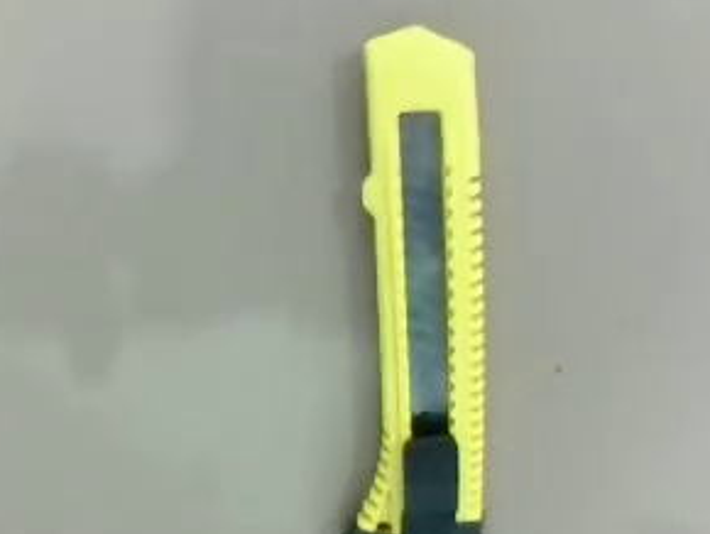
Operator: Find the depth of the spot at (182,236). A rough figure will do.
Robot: The estimated depth of the spot at (182,236) from the camera is 8 in.
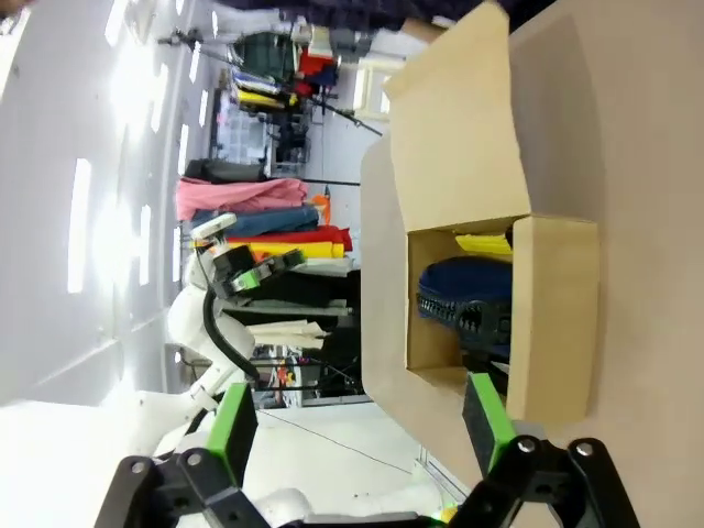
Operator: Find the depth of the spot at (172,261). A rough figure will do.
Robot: The estimated depth of the spot at (172,261) from the camera is 245 in.
